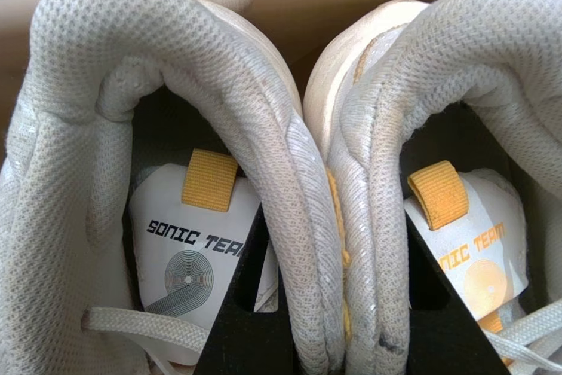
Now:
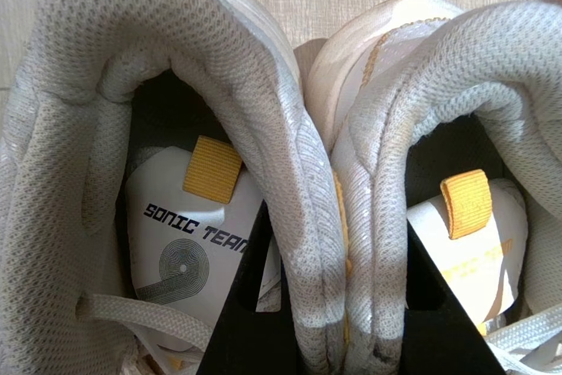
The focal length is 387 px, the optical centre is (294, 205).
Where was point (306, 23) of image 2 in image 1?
out of view
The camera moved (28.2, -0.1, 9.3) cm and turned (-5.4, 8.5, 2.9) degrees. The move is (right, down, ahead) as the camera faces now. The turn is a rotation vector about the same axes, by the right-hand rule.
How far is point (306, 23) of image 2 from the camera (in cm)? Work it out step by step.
Same point in image 1: out of view, so can't triangulate
Depth ≈ 23.4 cm
